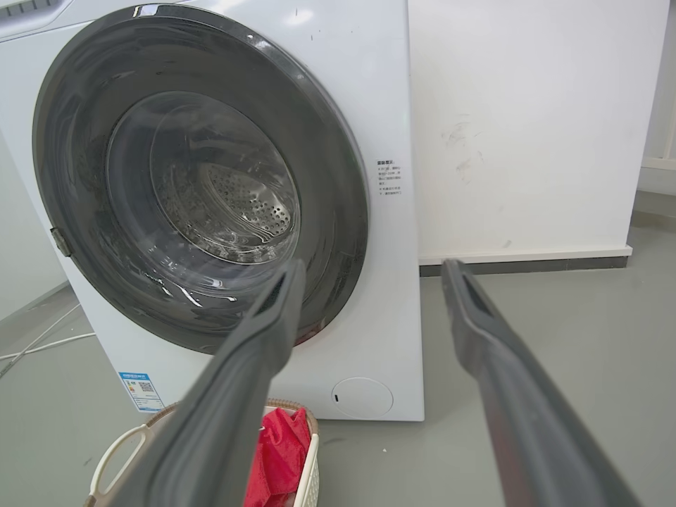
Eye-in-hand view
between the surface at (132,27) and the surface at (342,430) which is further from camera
the surface at (342,430)
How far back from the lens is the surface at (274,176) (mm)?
525 millimeters
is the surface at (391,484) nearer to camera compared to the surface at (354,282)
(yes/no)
no
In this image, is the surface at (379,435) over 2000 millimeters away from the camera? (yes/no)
no
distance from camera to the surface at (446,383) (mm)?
755 millimeters
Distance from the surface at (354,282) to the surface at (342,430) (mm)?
388 millimeters
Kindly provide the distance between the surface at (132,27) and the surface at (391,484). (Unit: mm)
742 millimeters
